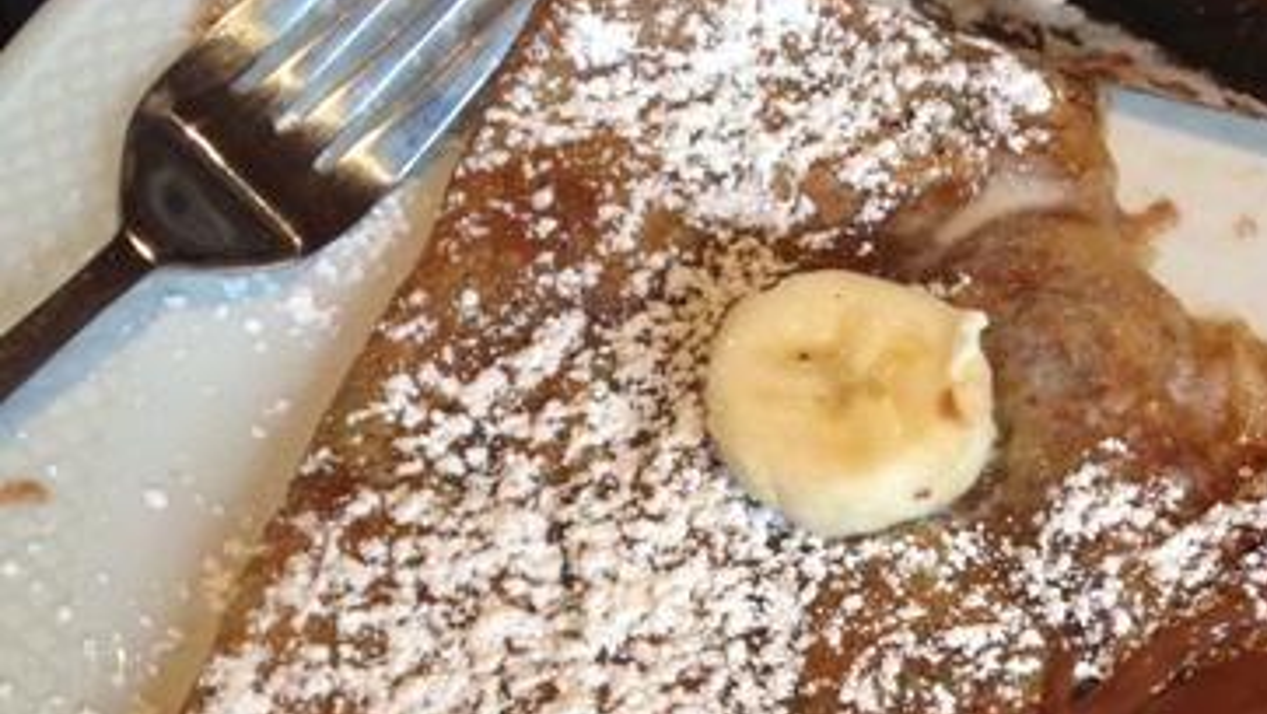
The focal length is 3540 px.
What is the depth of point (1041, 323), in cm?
40.3
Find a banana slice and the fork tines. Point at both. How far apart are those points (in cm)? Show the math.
Banana slice: pixel (848, 400), depth ≈ 39.1 cm
Fork tines: pixel (397, 8), depth ≈ 42.7 cm
Gap across the image ≈ 7.5 cm
Depth gap = 42.7 - 39.1 = 3.6 cm
Distance = √(gap across the image² + depth gap²) = √(7.5² + 3.6²) = 8.3 cm
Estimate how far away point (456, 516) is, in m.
0.401
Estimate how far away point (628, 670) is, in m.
0.391
